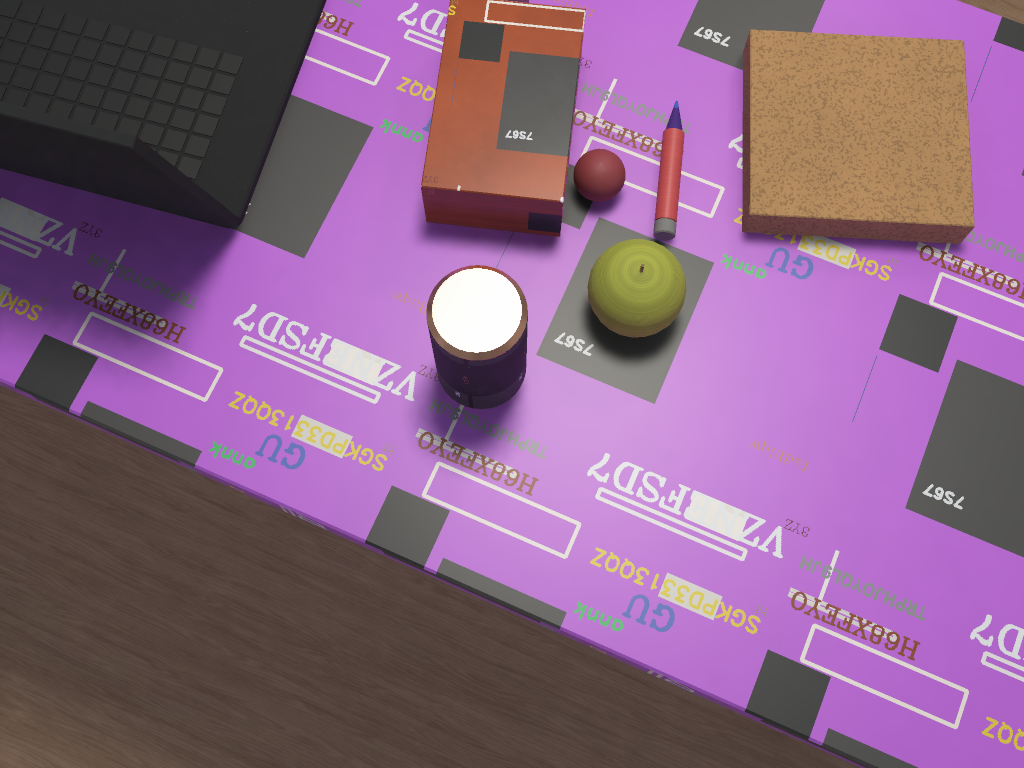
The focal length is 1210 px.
The distance from the camera to the box at [856, 137] is 92 centimetres.
The distance from the point at [981, 4] to the ball at [599, 175] is 148 centimetres.
The segment joining the box at [856, 137] and the marker at [669, 178] has a length of 14 centimetres.
Of the ball at [599, 175] and the point at [99, 503], the lower depth value goes to the ball at [599, 175].
The marker at [669, 178] is at a depth of 93 centimetres.
Of the point at [981, 4] and the point at [325, 678], nearest the camera position is the point at [325, 678].
From the viewpoint of this photo, the point at [528, 135] is 89 centimetres away.
The Euclidean distance from the point at [124, 98] to the point at [965, 210] measures 65 centimetres.
